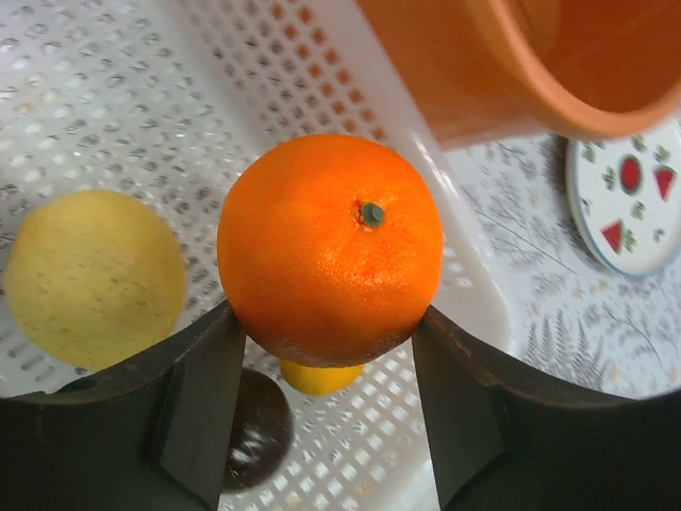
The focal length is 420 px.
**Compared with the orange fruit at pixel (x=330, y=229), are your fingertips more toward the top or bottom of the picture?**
bottom

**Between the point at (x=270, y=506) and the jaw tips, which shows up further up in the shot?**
the jaw tips

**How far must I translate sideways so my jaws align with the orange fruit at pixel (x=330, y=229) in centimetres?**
0.1 cm right

